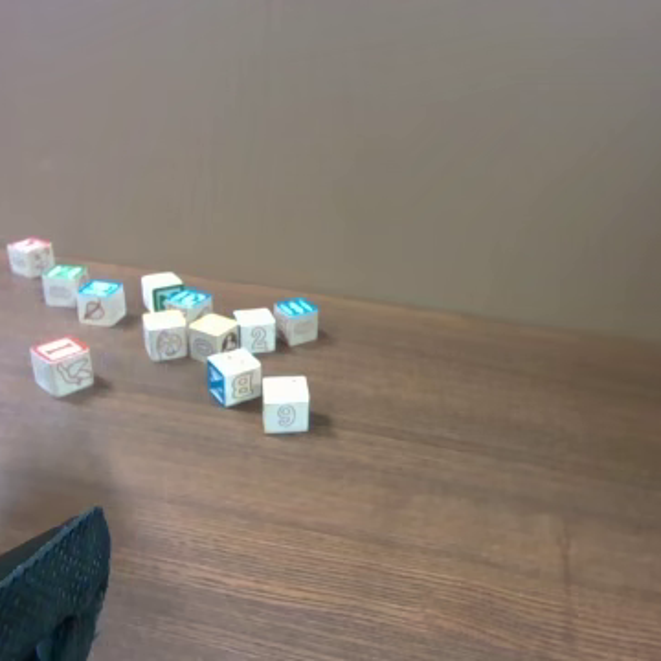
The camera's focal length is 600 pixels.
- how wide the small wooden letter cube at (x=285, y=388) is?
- 0.031 m
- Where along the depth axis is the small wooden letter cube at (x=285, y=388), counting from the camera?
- 0.417 m
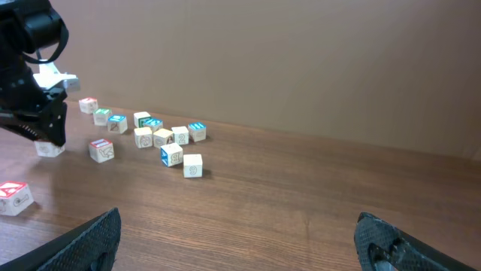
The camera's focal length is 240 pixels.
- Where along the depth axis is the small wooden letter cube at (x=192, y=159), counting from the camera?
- 0.417 m
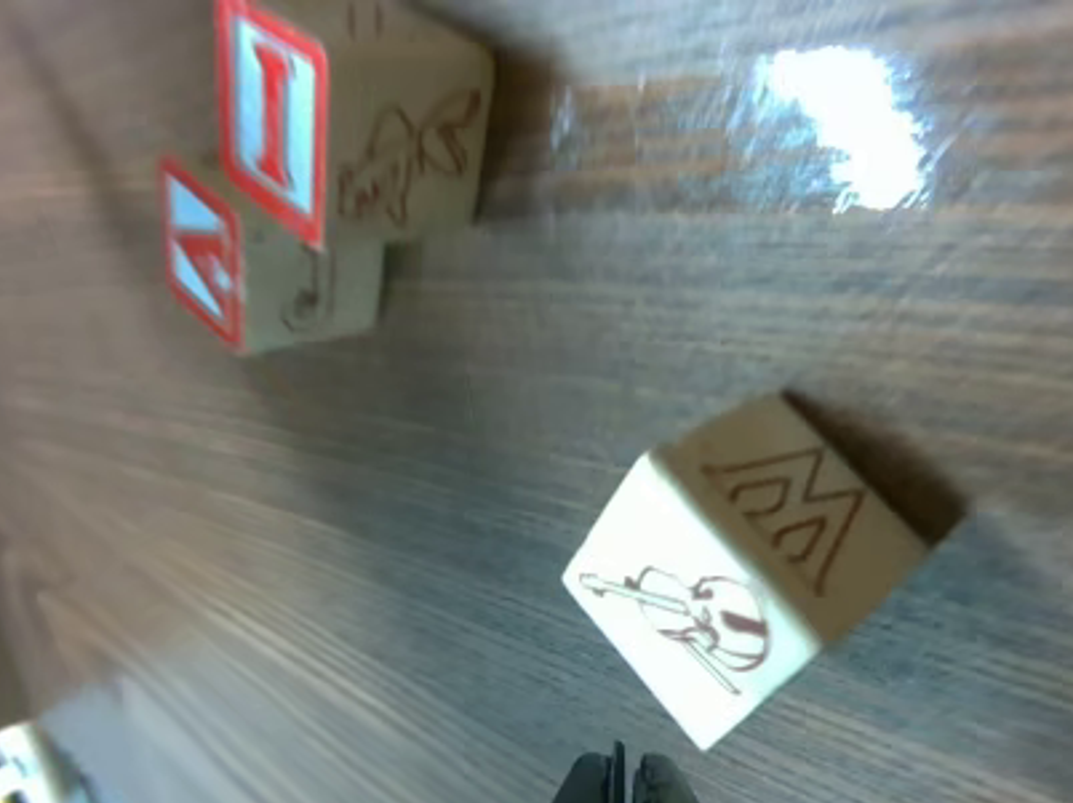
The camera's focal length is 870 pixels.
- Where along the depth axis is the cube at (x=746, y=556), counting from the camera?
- 0.099 m
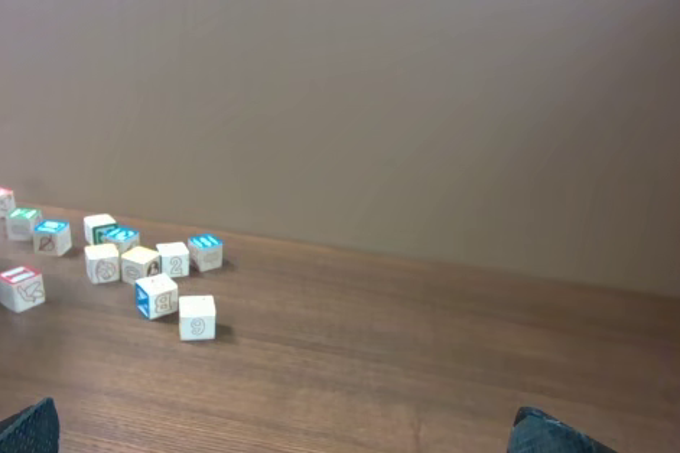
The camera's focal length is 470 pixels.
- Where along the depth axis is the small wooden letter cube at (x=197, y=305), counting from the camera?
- 0.417 m
